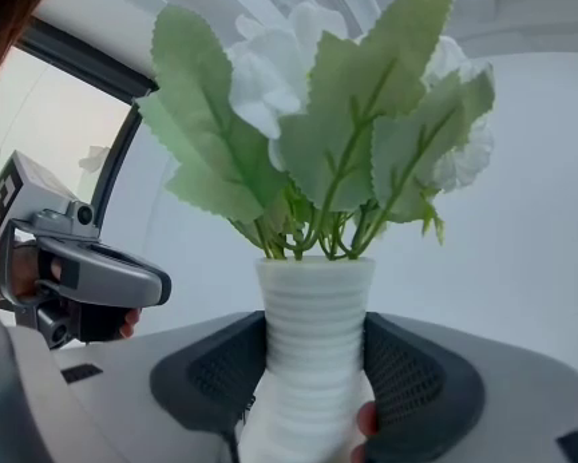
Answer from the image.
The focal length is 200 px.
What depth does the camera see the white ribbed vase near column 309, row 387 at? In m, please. ~0.081 meters
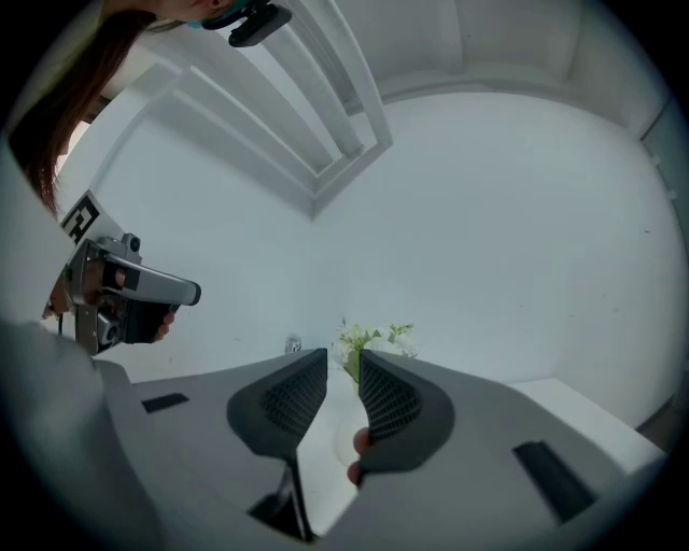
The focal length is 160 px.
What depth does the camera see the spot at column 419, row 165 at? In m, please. ~0.684 meters
